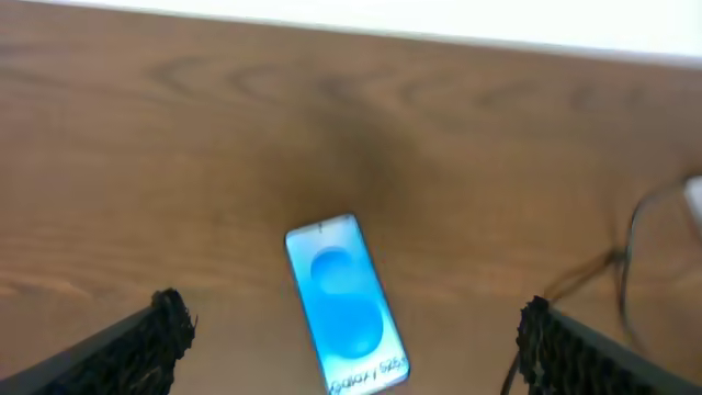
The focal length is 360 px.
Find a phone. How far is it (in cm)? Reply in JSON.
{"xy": [362, 356], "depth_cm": 30.7}
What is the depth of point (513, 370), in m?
0.323
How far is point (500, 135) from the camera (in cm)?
42.8
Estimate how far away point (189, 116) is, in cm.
38.7
